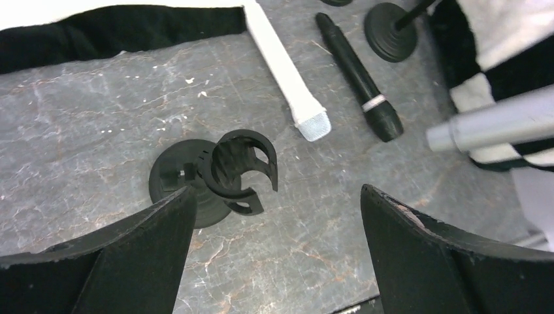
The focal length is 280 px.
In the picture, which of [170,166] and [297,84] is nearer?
[170,166]

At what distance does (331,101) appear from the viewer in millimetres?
452

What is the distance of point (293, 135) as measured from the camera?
0.420 metres

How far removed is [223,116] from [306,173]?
14.3 centimetres

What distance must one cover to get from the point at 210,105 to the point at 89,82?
0.475ft

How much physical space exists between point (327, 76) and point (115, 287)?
0.433 m

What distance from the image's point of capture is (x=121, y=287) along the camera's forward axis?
0.259 feet

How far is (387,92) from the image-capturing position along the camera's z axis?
0.494 metres

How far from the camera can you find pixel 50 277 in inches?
2.16

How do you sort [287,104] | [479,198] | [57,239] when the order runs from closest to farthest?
1. [57,239]
2. [287,104]
3. [479,198]

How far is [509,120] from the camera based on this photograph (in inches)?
8.02

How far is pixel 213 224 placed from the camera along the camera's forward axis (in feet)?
1.159

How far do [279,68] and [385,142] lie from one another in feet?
0.670

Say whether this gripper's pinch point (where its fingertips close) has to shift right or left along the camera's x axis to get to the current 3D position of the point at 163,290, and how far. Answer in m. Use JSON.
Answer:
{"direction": "left", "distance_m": 0.043}

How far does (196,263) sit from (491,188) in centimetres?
55.5

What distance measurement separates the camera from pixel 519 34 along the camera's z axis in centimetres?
39.4

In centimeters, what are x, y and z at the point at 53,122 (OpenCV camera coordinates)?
(-26.2, -4.1, 32.0)

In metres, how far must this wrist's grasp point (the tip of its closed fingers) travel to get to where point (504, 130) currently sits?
0.180

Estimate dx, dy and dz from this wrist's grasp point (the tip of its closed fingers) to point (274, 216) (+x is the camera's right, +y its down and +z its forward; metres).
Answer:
(-0.008, 0.063, 0.240)

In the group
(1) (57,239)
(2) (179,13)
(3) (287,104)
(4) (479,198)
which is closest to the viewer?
(1) (57,239)

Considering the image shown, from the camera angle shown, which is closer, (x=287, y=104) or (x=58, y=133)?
(x=58, y=133)

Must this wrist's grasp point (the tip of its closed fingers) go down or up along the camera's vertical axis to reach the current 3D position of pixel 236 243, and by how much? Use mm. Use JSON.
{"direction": "down", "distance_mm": 92}

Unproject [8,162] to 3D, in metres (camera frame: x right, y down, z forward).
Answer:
(-0.294, 0.005, 0.301)

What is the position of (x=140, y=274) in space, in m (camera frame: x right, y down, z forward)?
(-0.045, 0.037, 0.089)

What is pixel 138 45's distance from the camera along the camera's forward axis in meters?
0.347

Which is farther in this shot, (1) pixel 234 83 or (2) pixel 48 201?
(1) pixel 234 83

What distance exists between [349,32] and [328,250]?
363mm
